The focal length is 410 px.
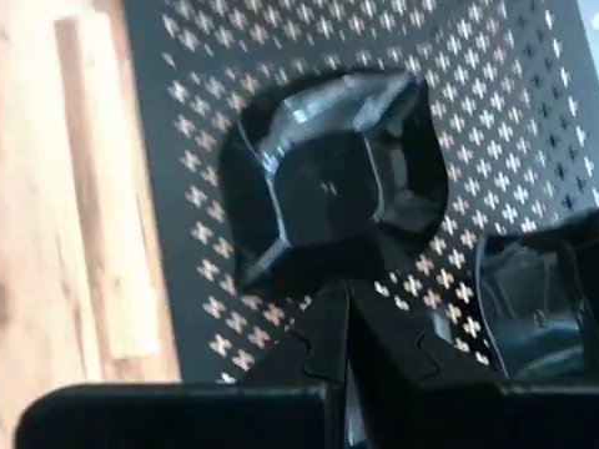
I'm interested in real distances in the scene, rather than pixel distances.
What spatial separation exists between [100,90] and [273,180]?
0.794 feet

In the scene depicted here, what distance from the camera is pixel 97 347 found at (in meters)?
0.307

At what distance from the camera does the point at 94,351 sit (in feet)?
1.005

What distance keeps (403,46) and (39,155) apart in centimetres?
28.6

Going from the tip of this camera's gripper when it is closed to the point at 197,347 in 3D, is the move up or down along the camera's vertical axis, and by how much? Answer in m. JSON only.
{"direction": "down", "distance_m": 0.032}

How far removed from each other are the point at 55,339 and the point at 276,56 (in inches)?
10.37

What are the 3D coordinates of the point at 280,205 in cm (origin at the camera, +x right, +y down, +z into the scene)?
(-0.8, -0.8, 16.7)

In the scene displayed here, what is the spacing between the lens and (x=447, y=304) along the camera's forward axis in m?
0.182

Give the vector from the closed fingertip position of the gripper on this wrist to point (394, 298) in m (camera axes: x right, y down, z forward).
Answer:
(0.029, 0.014, 0.071)

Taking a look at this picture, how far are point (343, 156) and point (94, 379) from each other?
0.852 ft

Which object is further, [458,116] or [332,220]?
[458,116]

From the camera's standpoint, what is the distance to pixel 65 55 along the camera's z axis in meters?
0.334

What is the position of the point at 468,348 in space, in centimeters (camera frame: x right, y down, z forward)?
(7.7, 5.6, 18.0)

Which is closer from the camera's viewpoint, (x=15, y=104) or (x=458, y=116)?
(x=458, y=116)

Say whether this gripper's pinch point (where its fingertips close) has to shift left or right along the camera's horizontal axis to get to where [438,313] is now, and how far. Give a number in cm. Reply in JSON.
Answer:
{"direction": "right", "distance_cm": 4.9}

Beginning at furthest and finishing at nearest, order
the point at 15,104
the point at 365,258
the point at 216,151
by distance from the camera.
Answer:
the point at 15,104 → the point at 216,151 → the point at 365,258

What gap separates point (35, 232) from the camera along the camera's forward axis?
1.029ft

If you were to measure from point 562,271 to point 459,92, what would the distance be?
0.321 ft

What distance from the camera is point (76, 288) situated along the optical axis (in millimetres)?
311

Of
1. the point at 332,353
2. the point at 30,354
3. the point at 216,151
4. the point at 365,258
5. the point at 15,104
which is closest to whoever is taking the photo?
the point at 332,353

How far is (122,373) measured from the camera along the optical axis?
306 millimetres

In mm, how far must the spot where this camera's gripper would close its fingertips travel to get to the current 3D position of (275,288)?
53

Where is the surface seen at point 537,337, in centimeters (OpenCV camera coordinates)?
(10.7, 5.1, 17.7)

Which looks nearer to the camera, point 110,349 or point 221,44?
point 221,44

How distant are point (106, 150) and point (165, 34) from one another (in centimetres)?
17.2

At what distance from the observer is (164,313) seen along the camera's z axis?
315 mm

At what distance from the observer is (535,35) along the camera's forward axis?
205 millimetres
